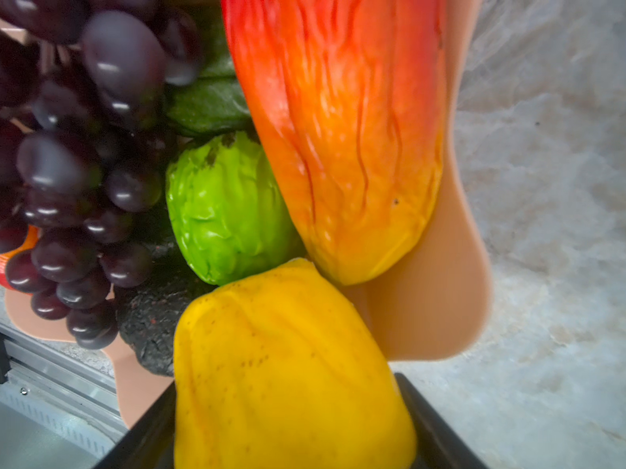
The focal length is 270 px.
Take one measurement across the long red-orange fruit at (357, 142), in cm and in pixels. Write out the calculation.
True size: about 4.8 cm
Endpoints: (262, 142), (442, 142)
Size in pixels = 442 - 262 = 180 px
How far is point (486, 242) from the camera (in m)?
0.132
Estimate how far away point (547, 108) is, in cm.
11.1
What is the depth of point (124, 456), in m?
0.059
